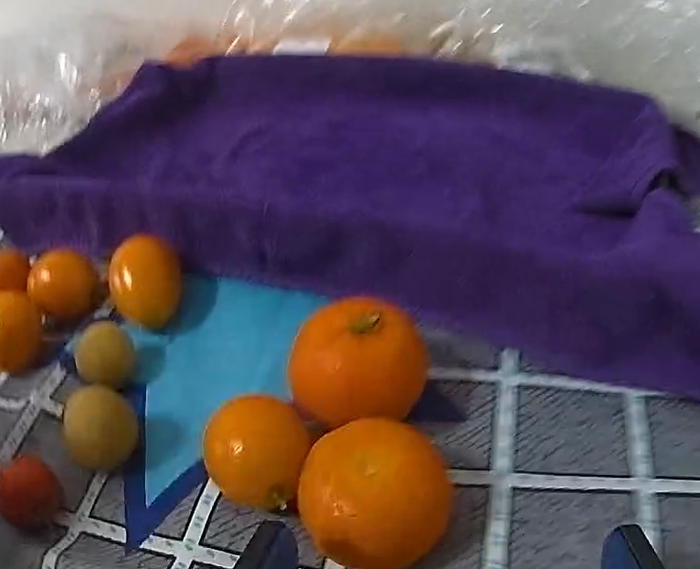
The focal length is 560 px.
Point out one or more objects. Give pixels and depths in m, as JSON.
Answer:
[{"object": "fruits", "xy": [256, 450], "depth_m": 0.144}]

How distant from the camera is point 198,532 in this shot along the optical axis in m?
0.146

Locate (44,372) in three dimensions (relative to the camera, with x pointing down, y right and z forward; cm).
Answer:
(3.0, -12.7, 20.6)

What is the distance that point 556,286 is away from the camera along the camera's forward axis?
0.564ft

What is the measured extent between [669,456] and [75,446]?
185 millimetres

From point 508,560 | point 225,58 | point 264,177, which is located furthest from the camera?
point 225,58

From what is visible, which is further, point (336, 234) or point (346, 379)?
point (336, 234)

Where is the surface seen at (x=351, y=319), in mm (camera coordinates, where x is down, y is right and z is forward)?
(10, 0, 161)

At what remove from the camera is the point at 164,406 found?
7.39 inches

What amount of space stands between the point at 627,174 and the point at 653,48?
7.80 inches

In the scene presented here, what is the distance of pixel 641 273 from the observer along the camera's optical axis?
0.161 meters

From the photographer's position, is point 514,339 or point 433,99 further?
point 433,99

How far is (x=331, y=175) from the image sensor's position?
0.296 meters

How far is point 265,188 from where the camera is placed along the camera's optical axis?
0.960 ft

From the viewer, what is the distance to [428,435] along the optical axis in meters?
0.167

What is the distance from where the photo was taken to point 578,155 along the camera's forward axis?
29.7cm

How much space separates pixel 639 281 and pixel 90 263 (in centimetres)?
22.0

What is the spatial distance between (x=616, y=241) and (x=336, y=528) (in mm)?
167
